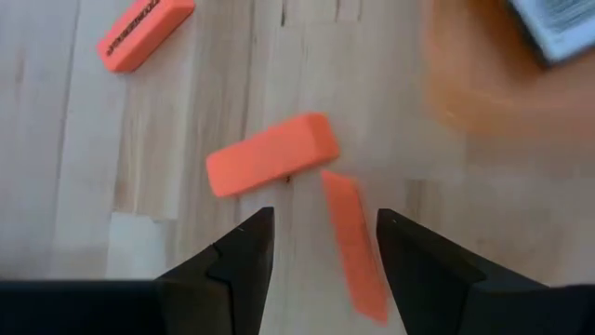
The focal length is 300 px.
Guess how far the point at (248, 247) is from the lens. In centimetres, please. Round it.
7
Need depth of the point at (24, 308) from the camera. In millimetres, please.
35
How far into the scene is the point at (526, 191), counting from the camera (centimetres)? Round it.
11
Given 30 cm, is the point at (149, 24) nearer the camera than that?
yes
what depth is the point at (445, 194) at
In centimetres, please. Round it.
12
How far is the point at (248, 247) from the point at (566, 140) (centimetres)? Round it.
12
